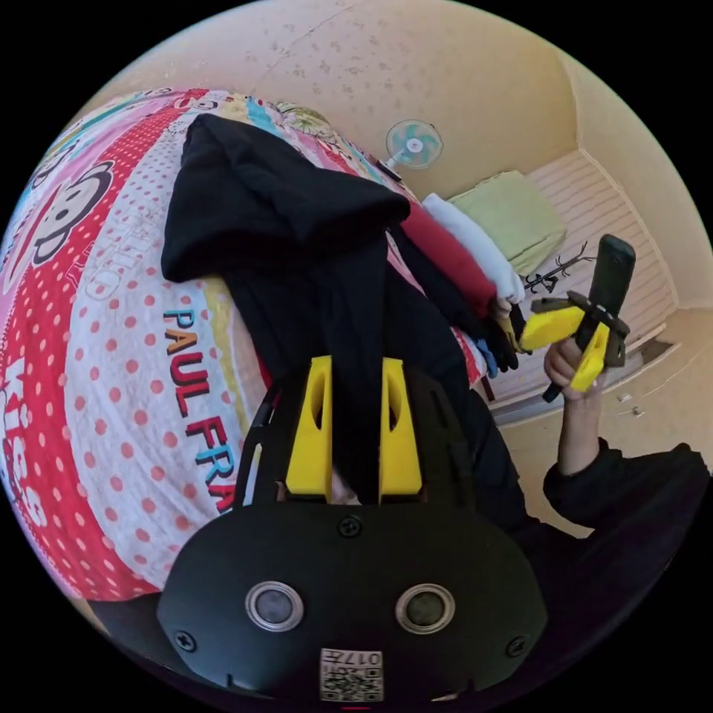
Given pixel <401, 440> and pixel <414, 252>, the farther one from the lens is pixel <414, 252>.
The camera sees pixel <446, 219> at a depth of forty-two centimetres.
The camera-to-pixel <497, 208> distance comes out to one hundred forty-one centimetres.
